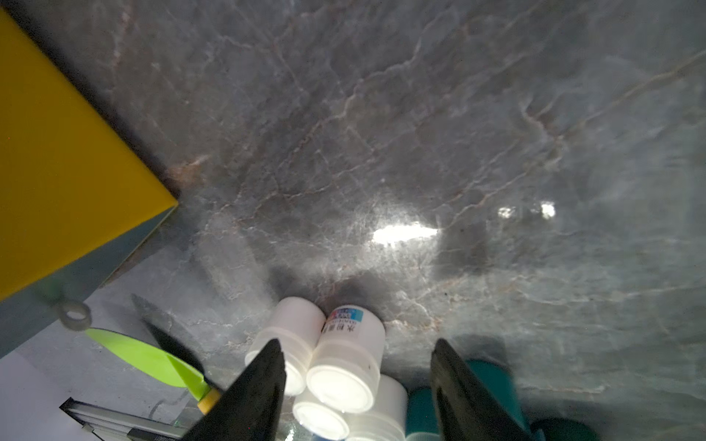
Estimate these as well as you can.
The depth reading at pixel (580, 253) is 3.5in.
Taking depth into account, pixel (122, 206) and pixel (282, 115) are 3.0in apart.
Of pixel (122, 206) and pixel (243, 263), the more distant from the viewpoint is pixel (243, 263).
